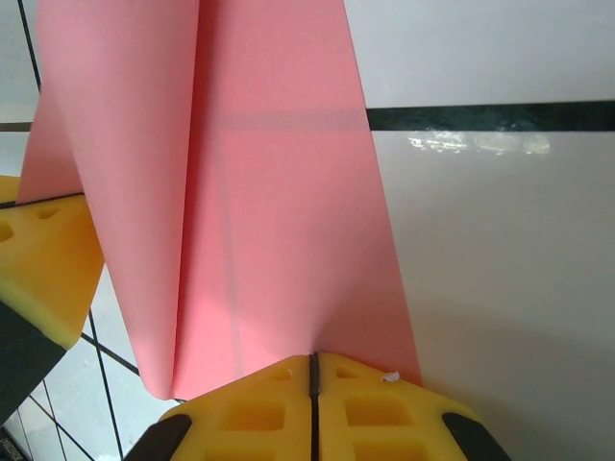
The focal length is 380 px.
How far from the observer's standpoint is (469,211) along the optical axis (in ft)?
0.209

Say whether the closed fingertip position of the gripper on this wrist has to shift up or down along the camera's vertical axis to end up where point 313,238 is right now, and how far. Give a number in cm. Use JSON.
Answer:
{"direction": "up", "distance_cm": 3.3}

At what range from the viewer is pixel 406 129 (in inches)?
2.61

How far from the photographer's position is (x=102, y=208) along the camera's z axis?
0.306 feet

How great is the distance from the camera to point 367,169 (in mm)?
72

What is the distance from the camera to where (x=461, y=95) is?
60mm

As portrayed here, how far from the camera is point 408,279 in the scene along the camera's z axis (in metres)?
0.074

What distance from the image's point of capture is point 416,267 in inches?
2.83

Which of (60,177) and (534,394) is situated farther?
(60,177)

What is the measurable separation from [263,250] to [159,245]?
0.029 meters

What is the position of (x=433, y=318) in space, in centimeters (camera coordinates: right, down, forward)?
(2.4, 1.6, 7.3)

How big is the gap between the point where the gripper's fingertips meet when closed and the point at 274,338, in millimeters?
15

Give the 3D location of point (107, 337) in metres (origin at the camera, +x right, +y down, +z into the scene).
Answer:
(-0.091, 0.047, 0.171)

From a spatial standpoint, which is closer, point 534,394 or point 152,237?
point 534,394

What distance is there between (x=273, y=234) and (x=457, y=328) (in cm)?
4.5

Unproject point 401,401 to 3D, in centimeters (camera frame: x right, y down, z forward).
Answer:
(1.7, 3.0, 6.8)

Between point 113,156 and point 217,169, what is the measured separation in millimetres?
24

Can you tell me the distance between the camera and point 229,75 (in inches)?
3.39

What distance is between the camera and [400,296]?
0.076 metres

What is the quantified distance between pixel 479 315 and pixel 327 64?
0.177 feet

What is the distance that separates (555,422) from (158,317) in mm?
100

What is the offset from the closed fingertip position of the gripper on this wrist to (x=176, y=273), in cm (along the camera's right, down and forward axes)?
(-4.0, -2.3, 1.7)

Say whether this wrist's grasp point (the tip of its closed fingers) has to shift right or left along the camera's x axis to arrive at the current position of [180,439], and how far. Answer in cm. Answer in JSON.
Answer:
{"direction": "left", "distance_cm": 2.1}

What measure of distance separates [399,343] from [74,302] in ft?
0.278

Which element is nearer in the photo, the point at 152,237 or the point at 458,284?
the point at 458,284
